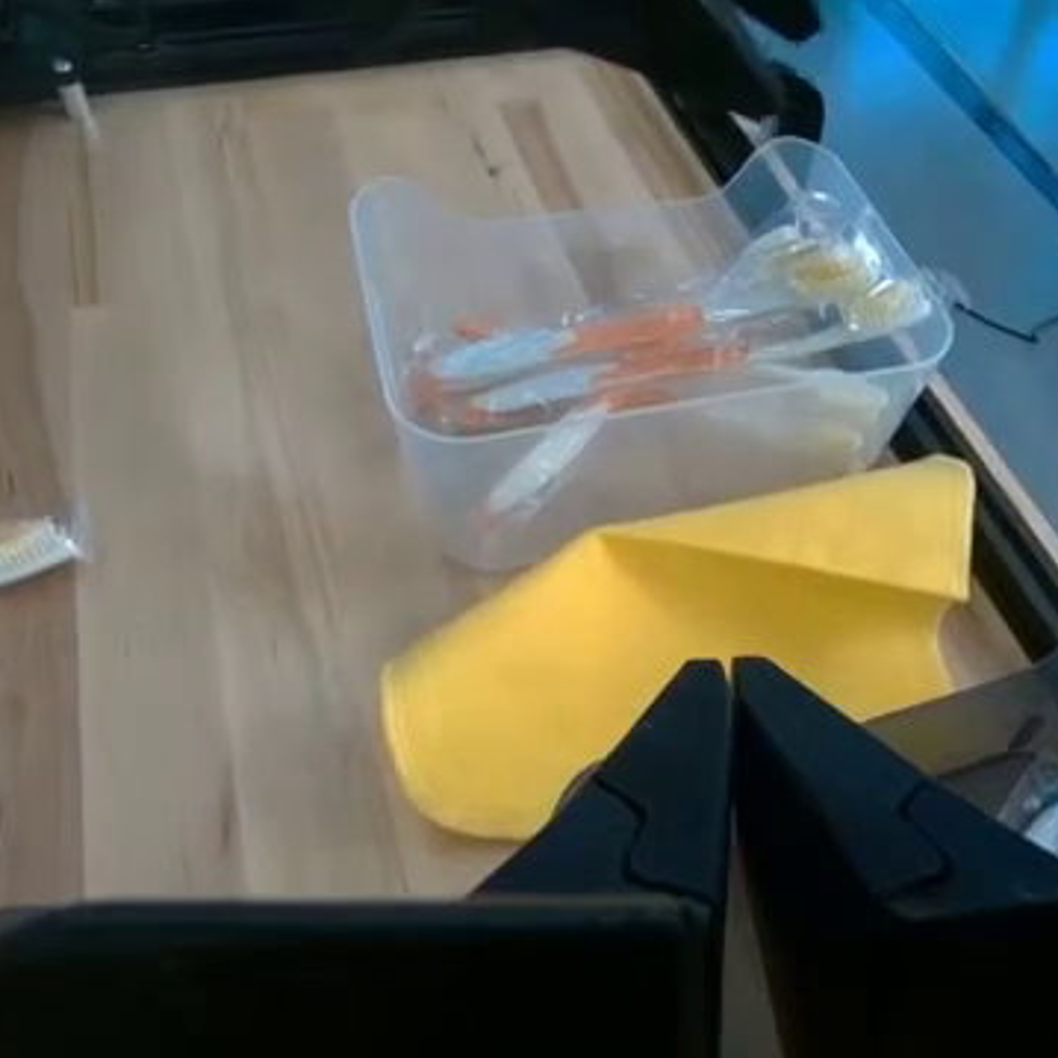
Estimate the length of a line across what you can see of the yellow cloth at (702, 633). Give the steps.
Real size ≈ 20.1 cm
Opposite edges: (390, 741), (967, 543)
Apparent size = √((967 − 390)² + (741 − 543)²) = 610 px
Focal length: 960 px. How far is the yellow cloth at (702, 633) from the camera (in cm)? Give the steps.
Depth = focal length × real size / apparent size = 960 × 20.1 / 610 = 31.6 cm
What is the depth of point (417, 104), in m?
0.54
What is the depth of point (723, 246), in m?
0.48
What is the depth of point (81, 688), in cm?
31.2
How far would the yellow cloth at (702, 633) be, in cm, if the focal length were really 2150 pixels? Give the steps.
Depth = focal length × real size / apparent size = 2150 × 20.1 / 610 = 70.8 cm
